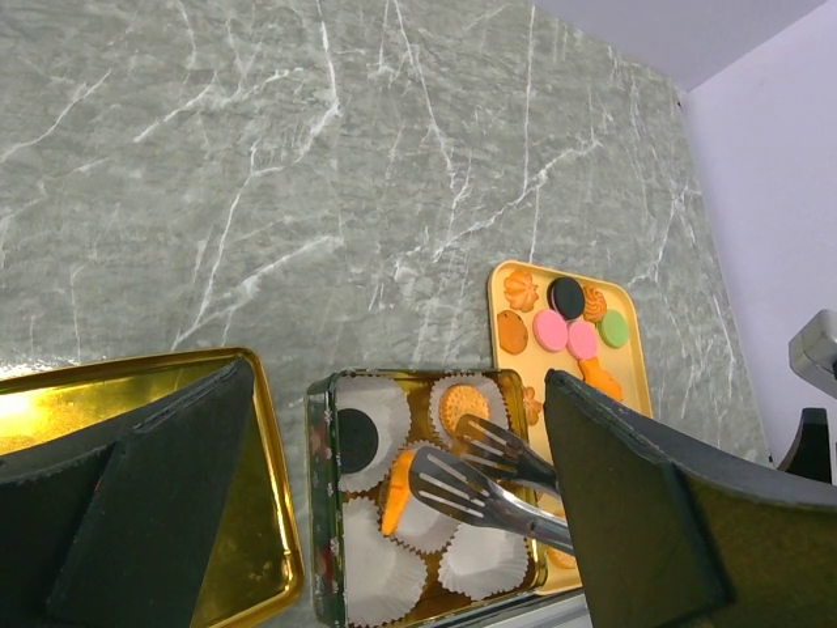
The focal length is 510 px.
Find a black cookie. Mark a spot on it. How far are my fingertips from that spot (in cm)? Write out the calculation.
Where the fingertips would meet: at (396, 378), depth ≈ 14.9 cm
Black cookie: at (356, 428), depth ≈ 37.9 cm
Forward = object depth - fingertip depth = 37.9 - 14.9 = 23.0 cm
Right of the fingertips ≈ -3.9 cm
Down from the fingertips ≈ 6.4 cm
Distance = sqrt(forward^2 + right^2 + down^2) = sqrt(23.0^2 + (-3.9)^2 + 6.4^2) = 24.2 cm
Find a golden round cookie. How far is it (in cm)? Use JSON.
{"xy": [461, 399], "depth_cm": 43.5}
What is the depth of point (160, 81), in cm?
38.7
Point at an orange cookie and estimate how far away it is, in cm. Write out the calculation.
Location: (513, 334)
Edges: (512, 312), (512, 353)
Size in pixels = 353 - 312 = 41 px
Actual size ≈ 4.2 cm
Distance from the camera = focal length * actual size / size in pixels = 510 * 4.2 / 41 = 52.2 cm
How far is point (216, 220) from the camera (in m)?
0.382
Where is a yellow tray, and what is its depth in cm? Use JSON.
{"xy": [254, 569], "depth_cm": 33.2}
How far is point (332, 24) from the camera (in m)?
0.493
